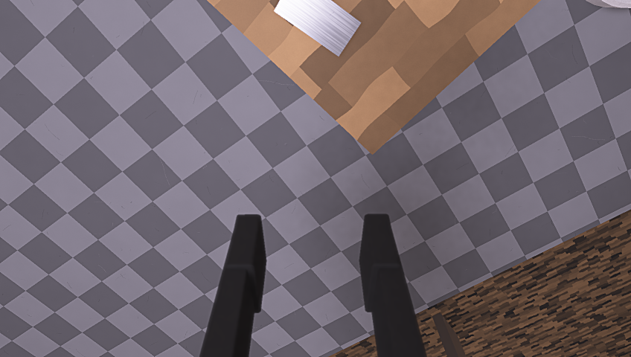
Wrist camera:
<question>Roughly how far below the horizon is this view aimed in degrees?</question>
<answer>roughly 64 deg</answer>
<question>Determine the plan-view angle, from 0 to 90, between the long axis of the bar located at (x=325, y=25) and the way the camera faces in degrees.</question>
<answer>roughly 55 deg</answer>
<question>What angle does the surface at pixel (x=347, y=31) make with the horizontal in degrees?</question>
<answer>roughly 0 deg</answer>
